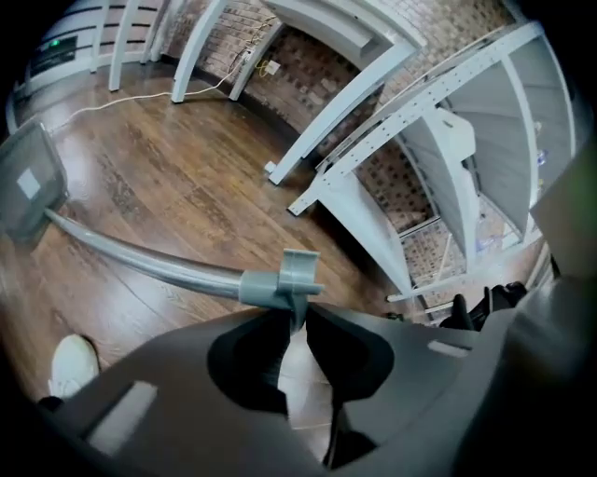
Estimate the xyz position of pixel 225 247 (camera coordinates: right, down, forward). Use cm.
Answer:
(-19.6, 2.9, 36.0)

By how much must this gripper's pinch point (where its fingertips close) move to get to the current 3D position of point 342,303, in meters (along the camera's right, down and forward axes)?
(0.188, 0.233, 0.447)

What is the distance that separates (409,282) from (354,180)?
0.785 metres

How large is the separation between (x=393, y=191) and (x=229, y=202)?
3.564 feet

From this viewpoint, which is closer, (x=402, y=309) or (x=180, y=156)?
(x=180, y=156)

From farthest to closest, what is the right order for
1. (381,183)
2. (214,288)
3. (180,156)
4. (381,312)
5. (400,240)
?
(400,240), (381,183), (381,312), (180,156), (214,288)

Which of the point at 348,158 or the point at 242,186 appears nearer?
the point at 348,158

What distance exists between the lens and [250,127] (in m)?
0.712

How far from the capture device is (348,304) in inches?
22.70

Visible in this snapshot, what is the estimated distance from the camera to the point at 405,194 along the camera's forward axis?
0.893 m

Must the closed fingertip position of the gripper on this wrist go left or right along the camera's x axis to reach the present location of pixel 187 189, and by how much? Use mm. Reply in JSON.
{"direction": "left", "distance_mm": 332}

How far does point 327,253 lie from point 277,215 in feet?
0.935

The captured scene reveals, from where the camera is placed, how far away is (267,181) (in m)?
0.583

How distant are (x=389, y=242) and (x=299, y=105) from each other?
1.065 metres

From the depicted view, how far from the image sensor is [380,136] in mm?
310

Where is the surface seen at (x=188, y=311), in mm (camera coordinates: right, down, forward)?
(-237, 164, 243)

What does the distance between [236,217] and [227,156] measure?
29.3cm

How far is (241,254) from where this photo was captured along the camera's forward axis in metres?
0.381

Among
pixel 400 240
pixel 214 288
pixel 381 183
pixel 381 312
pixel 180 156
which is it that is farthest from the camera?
pixel 400 240

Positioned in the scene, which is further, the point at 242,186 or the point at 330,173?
the point at 242,186

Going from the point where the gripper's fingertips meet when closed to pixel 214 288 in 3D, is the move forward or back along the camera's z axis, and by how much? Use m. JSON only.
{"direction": "back", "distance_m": 0.034}

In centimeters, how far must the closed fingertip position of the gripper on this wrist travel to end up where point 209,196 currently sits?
43.1

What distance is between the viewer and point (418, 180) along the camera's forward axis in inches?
31.39

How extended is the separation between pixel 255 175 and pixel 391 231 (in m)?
0.978

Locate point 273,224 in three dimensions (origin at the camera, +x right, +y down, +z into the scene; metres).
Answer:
(-0.084, -0.043, 0.503)

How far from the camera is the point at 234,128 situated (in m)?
0.613

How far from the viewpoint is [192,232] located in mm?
317
